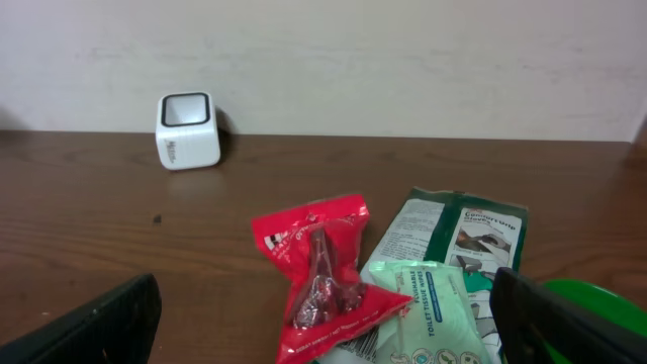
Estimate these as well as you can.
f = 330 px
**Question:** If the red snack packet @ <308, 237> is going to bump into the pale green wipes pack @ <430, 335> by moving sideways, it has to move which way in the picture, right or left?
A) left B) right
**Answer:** B

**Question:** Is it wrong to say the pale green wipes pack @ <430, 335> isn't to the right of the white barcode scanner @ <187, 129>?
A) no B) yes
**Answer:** B

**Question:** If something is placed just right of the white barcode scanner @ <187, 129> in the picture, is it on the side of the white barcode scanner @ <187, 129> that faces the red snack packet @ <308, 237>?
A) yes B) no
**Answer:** A

